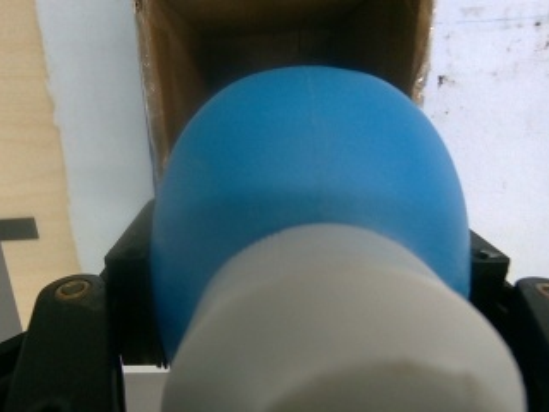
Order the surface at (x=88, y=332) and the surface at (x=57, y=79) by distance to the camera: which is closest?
The surface at (x=88, y=332)
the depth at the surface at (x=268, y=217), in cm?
7.8 cm
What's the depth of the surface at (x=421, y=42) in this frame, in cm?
13.1 cm
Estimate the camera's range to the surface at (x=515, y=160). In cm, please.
31.0 cm
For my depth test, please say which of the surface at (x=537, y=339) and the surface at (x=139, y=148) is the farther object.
The surface at (x=139, y=148)
